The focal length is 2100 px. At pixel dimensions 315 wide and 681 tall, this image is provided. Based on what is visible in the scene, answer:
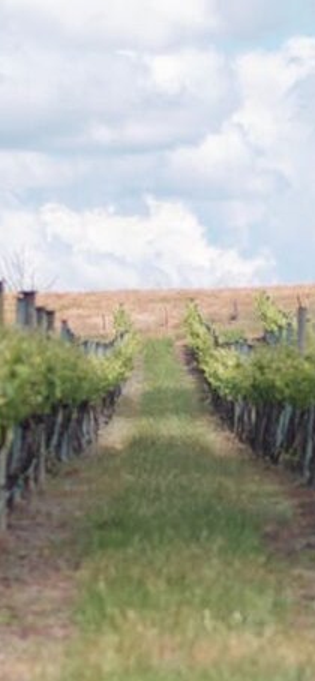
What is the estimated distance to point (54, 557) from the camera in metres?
19.7

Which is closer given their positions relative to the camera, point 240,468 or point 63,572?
point 63,572

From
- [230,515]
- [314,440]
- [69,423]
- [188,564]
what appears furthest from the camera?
[69,423]

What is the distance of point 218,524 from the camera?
20710 mm

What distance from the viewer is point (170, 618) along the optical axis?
1447 cm

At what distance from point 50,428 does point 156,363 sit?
45.9 metres

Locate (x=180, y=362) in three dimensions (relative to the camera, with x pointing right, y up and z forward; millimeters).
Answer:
(863, -808, 78057)

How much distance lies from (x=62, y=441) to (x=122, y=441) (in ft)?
18.0

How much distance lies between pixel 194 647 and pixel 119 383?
130ft

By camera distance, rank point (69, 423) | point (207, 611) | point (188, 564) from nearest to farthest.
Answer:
point (207, 611), point (188, 564), point (69, 423)

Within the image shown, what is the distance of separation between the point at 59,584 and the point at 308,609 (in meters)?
2.49

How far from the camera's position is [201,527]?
20257 millimetres

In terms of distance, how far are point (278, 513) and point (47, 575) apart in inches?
244

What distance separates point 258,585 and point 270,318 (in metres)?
63.0

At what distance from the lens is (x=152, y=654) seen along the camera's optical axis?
1318cm

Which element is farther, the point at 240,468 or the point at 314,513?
the point at 240,468

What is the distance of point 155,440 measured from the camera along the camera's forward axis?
37869 mm

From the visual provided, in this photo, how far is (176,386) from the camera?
211ft

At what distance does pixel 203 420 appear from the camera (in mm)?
47489

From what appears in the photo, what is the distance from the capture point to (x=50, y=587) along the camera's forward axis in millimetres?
17513

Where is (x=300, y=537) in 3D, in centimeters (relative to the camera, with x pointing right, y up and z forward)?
(148, -204, 2174)

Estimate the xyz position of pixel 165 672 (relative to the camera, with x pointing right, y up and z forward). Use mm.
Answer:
(50, -1995, 12626)

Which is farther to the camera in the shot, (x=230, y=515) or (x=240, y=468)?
(x=240, y=468)
